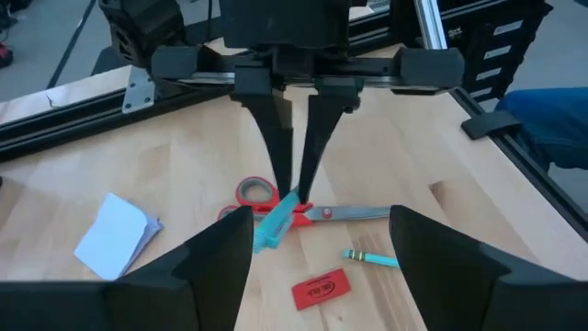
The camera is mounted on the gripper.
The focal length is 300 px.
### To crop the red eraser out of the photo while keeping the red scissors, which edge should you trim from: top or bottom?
bottom

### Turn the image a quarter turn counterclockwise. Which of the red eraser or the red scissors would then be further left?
the red scissors

